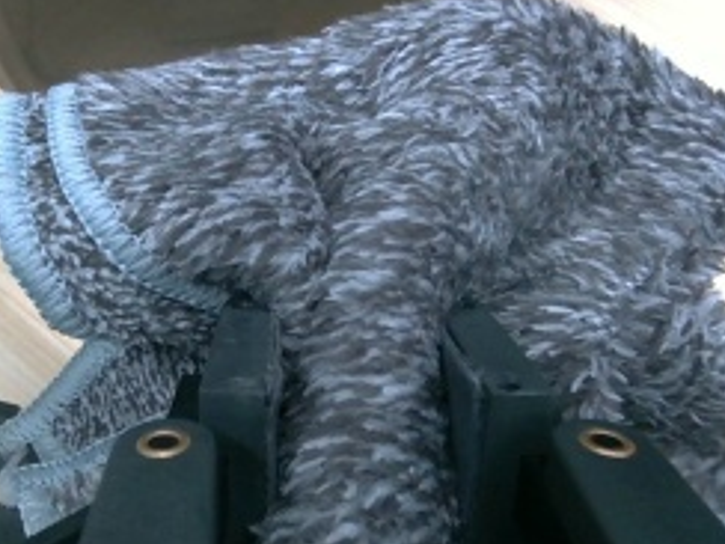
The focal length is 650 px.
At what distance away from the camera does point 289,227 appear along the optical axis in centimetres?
9.0

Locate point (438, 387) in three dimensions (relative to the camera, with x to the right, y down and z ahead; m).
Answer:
(0.010, 0.015, 0.085)

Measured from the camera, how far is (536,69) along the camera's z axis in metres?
0.109

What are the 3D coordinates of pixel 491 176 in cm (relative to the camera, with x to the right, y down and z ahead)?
(1.9, -1.4, 9.8)

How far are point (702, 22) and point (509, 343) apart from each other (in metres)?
0.303

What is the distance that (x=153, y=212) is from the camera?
86 mm

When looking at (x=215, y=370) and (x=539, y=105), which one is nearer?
(x=215, y=370)

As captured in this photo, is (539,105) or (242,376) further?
(539,105)

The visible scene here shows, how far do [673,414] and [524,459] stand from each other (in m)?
0.044

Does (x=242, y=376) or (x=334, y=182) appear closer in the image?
(x=242, y=376)

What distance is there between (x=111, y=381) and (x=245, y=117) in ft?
0.143

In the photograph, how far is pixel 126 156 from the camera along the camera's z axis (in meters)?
0.089

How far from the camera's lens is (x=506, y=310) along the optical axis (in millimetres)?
102

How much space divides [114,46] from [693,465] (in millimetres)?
230

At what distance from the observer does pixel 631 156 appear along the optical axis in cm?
12.2

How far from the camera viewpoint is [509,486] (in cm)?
7.6

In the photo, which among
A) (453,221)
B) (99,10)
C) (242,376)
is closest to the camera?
(242,376)

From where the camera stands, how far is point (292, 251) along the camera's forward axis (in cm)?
8.9

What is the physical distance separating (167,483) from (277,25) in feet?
0.735

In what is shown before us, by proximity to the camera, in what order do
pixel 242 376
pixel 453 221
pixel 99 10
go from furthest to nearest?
pixel 99 10 > pixel 453 221 > pixel 242 376

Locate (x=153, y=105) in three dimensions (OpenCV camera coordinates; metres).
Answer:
(-0.031, -0.025, 0.094)

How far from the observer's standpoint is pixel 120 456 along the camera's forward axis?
64 millimetres

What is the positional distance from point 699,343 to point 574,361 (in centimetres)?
2.4
